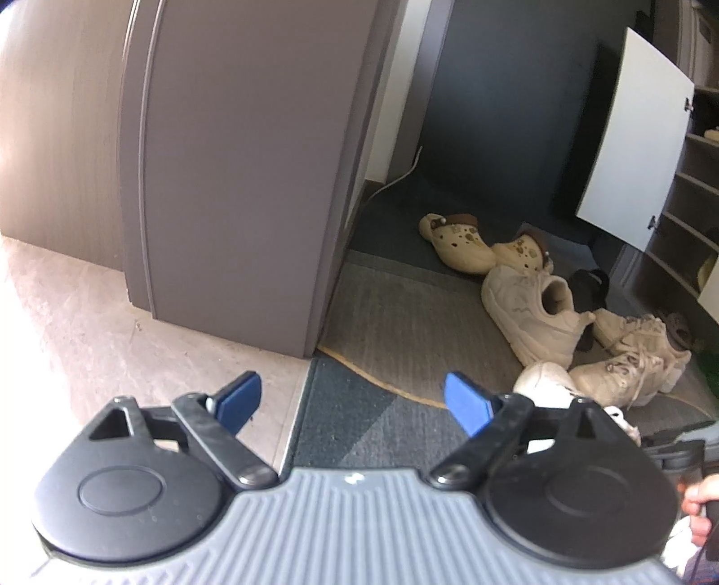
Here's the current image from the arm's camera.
Q: Point to a door, then give the depth in centimetres.
A: [243, 171], 29.3 cm
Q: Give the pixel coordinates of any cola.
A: I can't tell, because I don't see any cola.
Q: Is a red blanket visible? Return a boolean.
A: false
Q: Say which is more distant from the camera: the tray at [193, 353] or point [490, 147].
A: This photo doesn't show any tray.
Q: What's the range from the camera to point [429, 439]? (Unit: centimetres)
A: 34.3 cm
